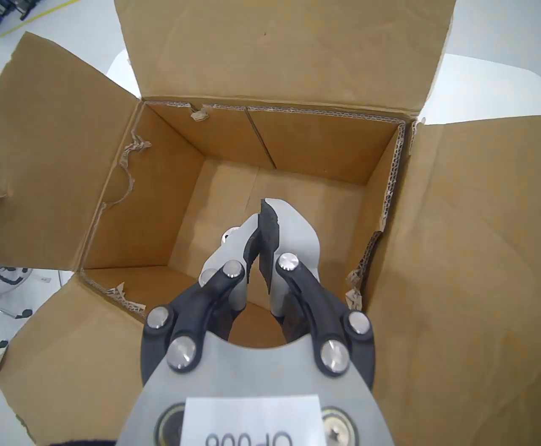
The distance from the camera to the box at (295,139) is 23 centimetres.
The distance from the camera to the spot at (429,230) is 13 centimetres.
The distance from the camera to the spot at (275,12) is 15 centimetres.
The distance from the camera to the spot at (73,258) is 23 centimetres.
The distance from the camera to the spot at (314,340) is 6 centimetres.
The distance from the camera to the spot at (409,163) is 14 centimetres.
